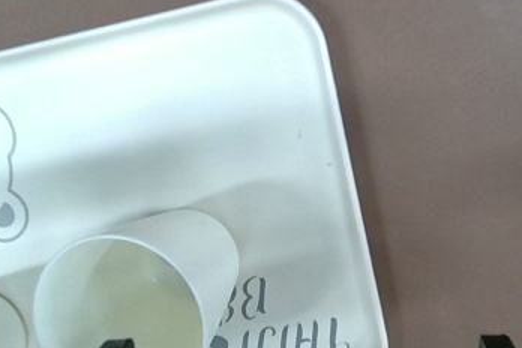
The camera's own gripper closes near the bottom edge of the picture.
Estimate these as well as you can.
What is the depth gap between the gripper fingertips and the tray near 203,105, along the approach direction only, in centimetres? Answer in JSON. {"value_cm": 15.4}
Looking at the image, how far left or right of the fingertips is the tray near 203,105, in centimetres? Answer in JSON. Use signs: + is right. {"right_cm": -6.3}
